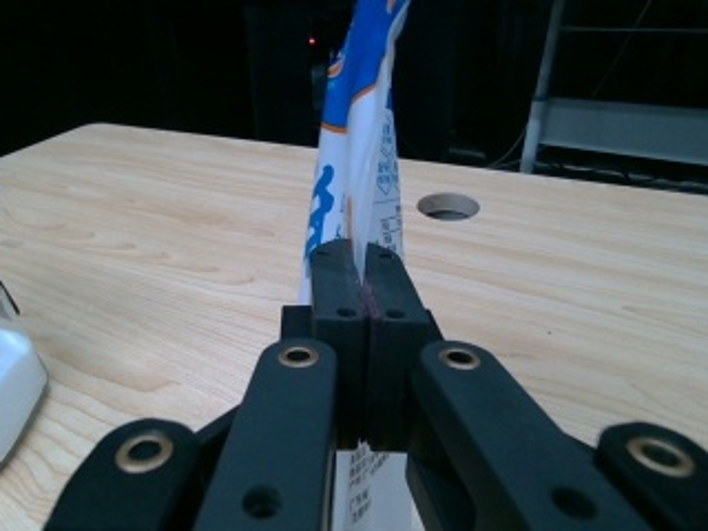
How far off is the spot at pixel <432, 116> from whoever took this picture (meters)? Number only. 1.55
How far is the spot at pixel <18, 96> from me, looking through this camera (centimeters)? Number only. 108
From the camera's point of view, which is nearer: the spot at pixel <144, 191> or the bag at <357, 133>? bag at <357, 133>
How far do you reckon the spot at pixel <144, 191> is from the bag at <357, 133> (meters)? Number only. 0.40
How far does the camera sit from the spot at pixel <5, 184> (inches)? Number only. 19
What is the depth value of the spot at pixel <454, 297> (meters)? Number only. 0.30
